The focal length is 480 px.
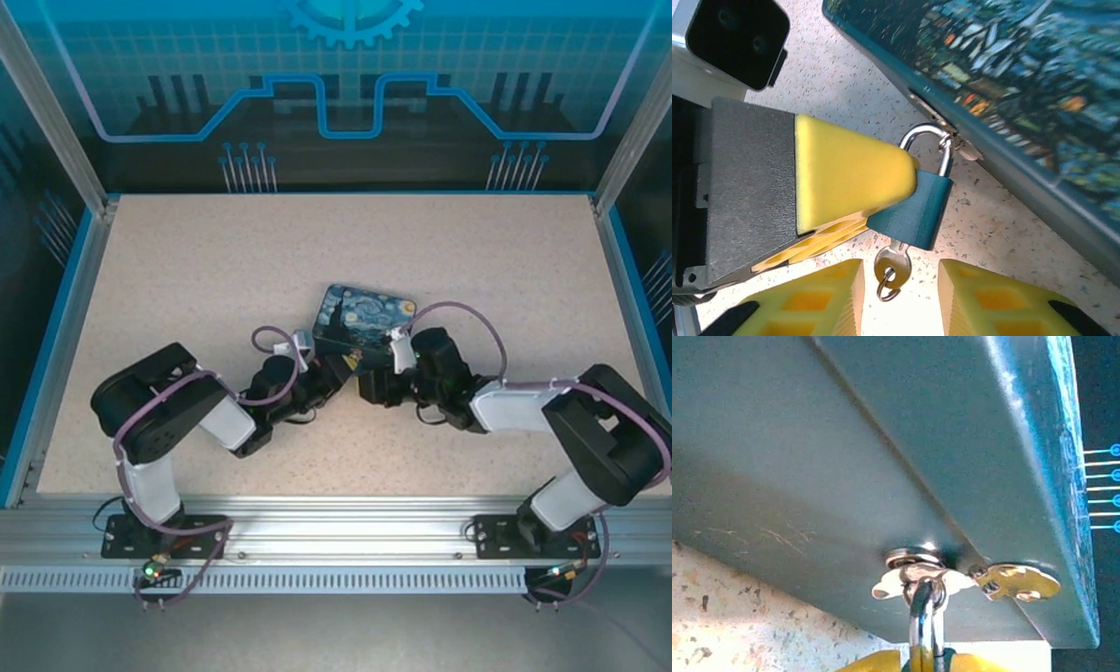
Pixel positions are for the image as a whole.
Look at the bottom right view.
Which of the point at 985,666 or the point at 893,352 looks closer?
the point at 893,352

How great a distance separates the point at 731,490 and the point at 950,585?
0.049 metres

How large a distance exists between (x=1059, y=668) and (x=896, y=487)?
26.19 inches

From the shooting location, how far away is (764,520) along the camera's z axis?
0.268 feet

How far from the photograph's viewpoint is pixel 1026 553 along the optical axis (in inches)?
3.24

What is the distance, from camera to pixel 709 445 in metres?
0.062

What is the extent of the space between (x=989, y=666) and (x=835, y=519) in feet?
0.121

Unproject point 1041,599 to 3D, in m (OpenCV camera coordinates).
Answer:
(0.031, 0.020, 0.101)

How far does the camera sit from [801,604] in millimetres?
148

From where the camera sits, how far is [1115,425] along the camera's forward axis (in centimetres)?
67.7

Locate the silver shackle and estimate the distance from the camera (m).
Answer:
(921, 634), 0.084 m

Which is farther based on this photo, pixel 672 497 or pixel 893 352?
pixel 672 497

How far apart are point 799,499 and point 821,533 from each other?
0.51 inches

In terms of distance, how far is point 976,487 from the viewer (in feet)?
0.207

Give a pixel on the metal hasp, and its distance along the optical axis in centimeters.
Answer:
(916, 564), 9.0 centimeters

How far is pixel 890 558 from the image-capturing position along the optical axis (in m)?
0.090

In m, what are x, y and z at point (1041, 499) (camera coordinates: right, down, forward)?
(0.020, -0.001, 0.065)

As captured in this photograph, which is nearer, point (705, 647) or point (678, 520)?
point (678, 520)

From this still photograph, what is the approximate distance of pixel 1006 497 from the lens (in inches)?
2.55
